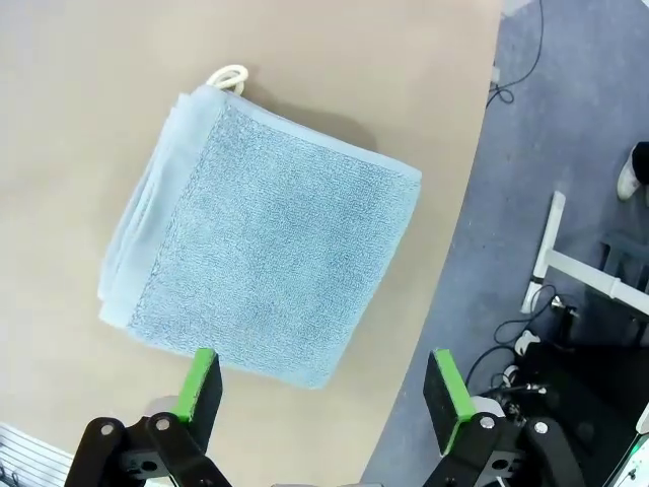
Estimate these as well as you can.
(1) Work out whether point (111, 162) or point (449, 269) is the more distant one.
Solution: Point (449, 269).
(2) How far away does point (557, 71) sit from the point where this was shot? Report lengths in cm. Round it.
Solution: 113 cm.
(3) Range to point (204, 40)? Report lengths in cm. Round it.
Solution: 23 cm.
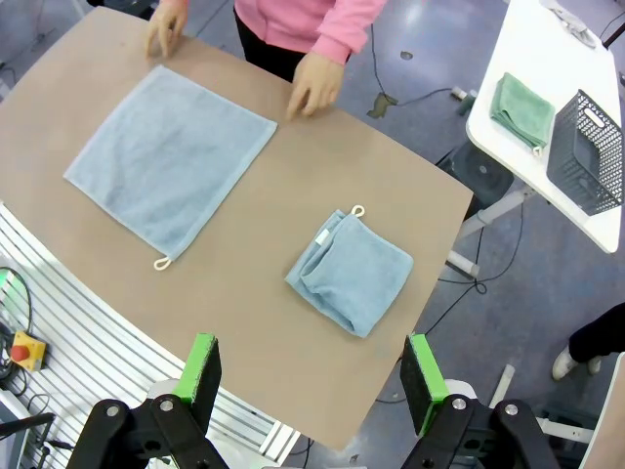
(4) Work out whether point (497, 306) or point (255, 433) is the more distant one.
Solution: Point (497, 306).
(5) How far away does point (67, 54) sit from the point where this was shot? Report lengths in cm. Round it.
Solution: 71 cm.
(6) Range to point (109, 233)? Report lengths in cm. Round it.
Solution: 61 cm.
